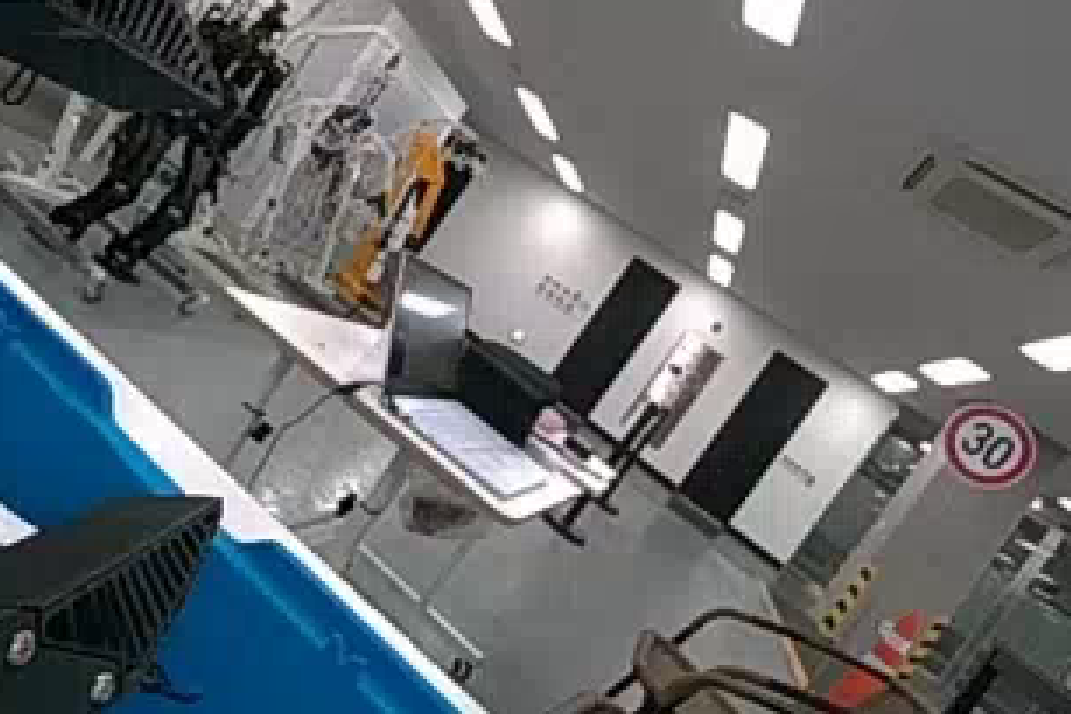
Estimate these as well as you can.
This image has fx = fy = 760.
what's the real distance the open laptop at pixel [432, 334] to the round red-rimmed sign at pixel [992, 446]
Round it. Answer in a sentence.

The open laptop and the round red-rimmed sign sit about 13 ft from each other.

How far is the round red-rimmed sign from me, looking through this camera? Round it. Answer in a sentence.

The round red-rimmed sign lies at roughly 14 ft from the camera.

